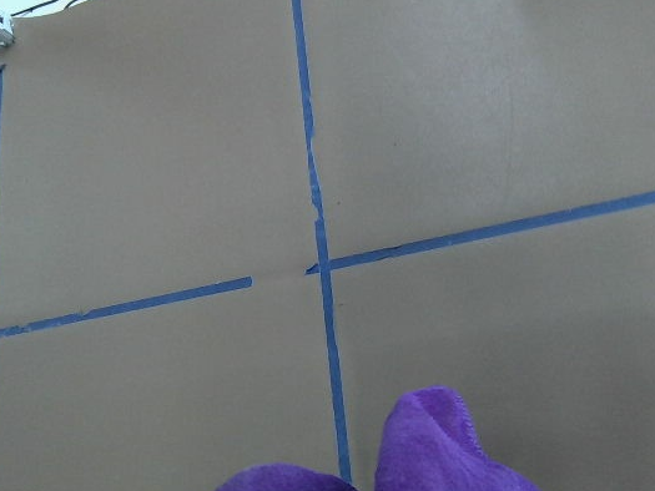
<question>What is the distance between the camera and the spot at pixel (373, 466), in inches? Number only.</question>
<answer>18.0</answer>
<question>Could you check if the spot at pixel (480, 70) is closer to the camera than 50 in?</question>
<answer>yes</answer>
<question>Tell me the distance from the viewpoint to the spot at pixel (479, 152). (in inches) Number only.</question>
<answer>19.9</answer>
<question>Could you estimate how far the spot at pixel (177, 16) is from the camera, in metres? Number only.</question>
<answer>0.665</answer>
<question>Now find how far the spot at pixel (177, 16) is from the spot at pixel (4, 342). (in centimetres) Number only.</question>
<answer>40.8</answer>
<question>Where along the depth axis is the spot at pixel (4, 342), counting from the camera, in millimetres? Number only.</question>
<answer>614</answer>
